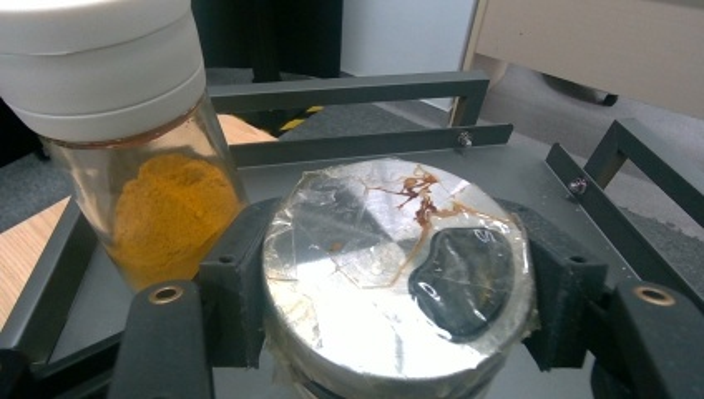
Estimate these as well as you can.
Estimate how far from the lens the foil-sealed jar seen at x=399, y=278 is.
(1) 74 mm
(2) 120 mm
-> 1
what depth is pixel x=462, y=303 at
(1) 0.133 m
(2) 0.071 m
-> 2
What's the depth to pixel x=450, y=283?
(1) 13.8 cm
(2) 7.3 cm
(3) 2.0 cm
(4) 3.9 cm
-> 2
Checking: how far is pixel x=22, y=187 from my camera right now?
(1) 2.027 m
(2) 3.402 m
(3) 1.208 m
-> 3
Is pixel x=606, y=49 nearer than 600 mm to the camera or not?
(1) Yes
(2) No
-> 2
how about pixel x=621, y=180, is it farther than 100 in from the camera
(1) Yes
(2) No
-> 2
